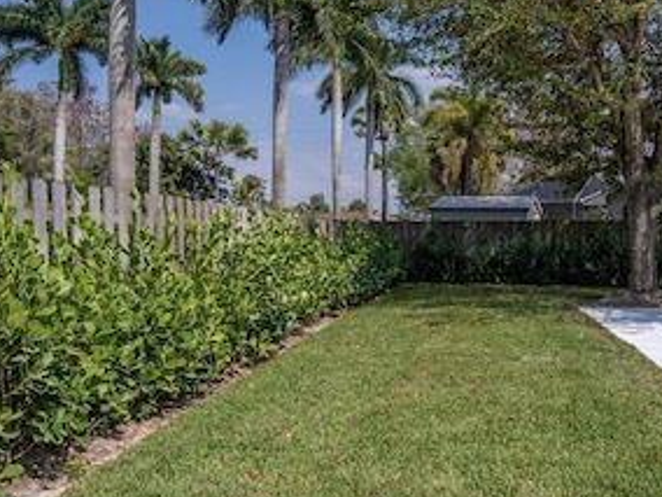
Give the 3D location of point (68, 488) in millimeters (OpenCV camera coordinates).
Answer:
(-1330, 1241, 4325)

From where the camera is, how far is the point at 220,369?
702 centimetres

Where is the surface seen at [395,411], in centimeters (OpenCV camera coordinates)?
(48, 116, 566)

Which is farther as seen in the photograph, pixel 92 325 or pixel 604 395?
pixel 604 395

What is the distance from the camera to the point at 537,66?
40.6ft

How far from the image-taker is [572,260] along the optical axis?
17.5 metres

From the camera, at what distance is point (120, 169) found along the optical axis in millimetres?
15304

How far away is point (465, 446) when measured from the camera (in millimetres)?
4672

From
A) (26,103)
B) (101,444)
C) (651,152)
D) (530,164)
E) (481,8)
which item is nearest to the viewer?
(101,444)

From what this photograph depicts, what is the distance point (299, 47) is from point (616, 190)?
13894 millimetres

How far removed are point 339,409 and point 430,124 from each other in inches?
1326

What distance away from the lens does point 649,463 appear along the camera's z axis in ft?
13.9

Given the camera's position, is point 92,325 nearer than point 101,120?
Yes

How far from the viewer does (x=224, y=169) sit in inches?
1870

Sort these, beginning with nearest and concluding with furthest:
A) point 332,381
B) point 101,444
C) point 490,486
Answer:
point 490,486, point 101,444, point 332,381

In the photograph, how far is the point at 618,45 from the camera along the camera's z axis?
41.7ft

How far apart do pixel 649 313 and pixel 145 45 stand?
32.0 m

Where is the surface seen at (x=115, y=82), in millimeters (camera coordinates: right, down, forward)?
(-3882, -3052, 15195)

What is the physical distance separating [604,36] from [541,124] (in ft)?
16.0

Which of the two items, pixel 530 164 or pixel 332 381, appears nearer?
pixel 332 381

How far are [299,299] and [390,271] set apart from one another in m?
7.26

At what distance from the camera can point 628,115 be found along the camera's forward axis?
511 inches

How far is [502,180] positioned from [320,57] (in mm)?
23712
